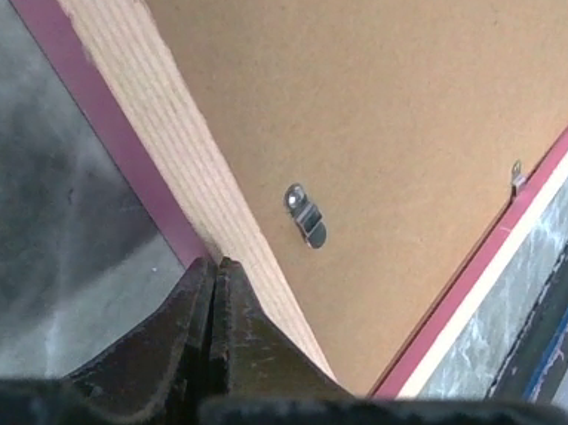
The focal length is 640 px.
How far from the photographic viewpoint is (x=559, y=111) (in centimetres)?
30.1

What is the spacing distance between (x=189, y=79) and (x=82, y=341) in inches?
2.68

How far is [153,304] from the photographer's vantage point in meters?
0.166

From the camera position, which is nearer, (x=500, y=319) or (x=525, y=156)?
(x=525, y=156)

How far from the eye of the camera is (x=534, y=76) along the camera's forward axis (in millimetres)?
270

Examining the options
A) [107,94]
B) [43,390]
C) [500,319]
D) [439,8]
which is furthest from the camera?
[500,319]

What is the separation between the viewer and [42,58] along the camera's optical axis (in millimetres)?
124

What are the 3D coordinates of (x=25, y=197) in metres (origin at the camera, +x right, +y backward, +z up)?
(-0.054, -0.130, 0.003)

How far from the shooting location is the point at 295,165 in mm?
173

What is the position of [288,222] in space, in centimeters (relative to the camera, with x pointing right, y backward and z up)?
(0.1, -17.7, -0.3)

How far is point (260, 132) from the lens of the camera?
0.520 ft

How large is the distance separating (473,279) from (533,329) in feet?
0.535

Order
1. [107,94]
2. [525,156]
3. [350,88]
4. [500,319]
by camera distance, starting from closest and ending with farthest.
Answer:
[107,94], [350,88], [525,156], [500,319]

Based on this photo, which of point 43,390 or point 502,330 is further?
point 502,330

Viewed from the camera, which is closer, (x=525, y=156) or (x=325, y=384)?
(x=325, y=384)

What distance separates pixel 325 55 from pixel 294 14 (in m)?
0.017

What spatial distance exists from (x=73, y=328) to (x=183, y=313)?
0.181ft

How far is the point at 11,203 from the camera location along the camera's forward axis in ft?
0.422

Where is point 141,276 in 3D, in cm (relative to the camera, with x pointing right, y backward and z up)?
(-3.6, -16.0, -1.6)

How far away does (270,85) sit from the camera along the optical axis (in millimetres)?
157

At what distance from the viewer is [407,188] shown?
0.220 m

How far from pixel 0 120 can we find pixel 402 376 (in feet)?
0.596

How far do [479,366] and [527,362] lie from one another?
0.071 m
